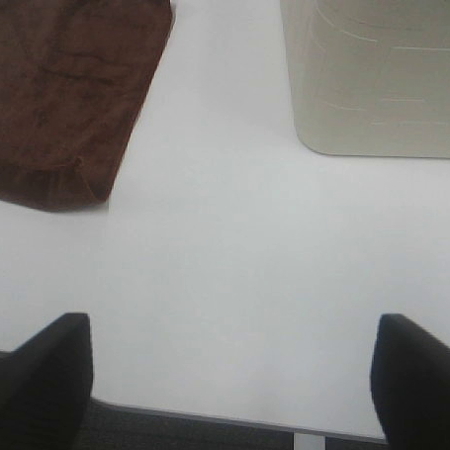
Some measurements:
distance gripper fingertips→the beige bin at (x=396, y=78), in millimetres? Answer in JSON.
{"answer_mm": 294}

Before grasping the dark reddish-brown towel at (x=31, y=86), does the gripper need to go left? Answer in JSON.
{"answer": true}

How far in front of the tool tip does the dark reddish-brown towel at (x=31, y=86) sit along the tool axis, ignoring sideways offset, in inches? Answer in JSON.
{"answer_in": 15.3}

